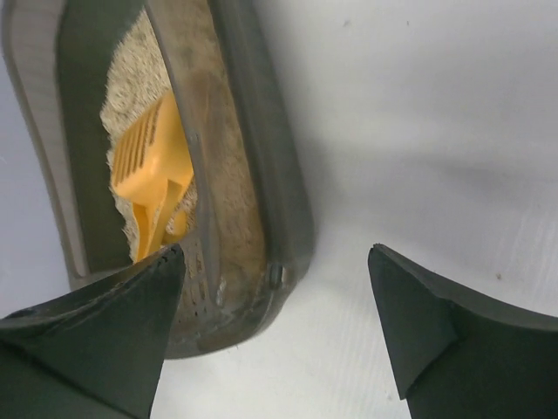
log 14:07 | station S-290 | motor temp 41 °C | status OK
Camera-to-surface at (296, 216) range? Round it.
20 cm
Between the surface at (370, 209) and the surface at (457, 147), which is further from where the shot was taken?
The surface at (370, 209)
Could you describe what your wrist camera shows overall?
A see-through, greyish plastic container sits on a pale, lightly speckled surface, with a layer of beige, grainy material inside. A yellow slotted scoop rests on that material. My two dark gripper fingers show at the lower edge of the view, spread apart.
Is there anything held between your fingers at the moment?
No, my fingers are open with nothing held between them.
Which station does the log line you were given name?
Station S-290
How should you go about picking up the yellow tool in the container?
Reach in over the container's wall, grip the tool gently by its handle and lift slowly so the loose grains don't spill.
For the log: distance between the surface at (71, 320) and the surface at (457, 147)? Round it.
18 cm
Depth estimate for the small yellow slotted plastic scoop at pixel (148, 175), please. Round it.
23 cm
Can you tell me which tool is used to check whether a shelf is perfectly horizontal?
A spirit level
